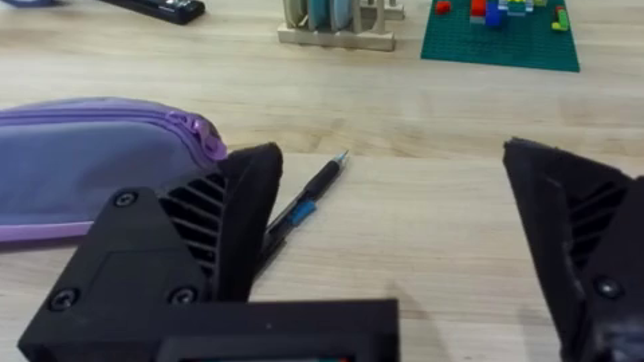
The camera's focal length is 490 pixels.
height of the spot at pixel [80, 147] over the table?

~79 millimeters

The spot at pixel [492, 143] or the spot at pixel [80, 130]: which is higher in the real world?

the spot at pixel [80, 130]

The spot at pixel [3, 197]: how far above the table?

~49 millimeters

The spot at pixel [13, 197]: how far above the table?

~49 millimeters

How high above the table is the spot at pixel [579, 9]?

~0 millimeters

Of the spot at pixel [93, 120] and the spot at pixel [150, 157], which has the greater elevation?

the spot at pixel [93, 120]

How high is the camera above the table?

~286 millimeters

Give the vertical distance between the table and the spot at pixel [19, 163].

~73 millimeters

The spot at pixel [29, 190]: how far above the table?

~54 millimeters

